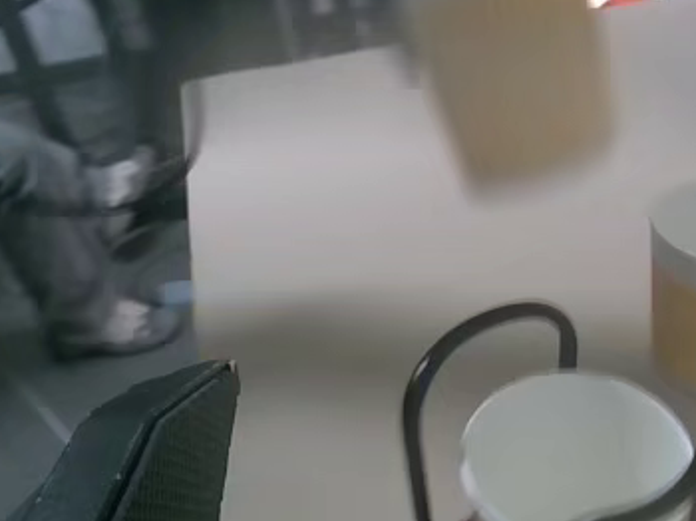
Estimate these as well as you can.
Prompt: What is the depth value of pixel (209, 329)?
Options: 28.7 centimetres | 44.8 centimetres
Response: 44.8 centimetres

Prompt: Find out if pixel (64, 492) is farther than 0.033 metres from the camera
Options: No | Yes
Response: Yes

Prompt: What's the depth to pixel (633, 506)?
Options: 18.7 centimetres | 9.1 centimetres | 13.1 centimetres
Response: 18.7 centimetres

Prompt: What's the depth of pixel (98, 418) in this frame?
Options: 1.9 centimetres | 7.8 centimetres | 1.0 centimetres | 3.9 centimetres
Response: 7.8 centimetres

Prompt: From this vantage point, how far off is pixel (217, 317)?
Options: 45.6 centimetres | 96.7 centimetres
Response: 45.6 centimetres

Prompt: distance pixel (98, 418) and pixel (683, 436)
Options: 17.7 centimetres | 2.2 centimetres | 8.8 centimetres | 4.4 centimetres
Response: 17.7 centimetres

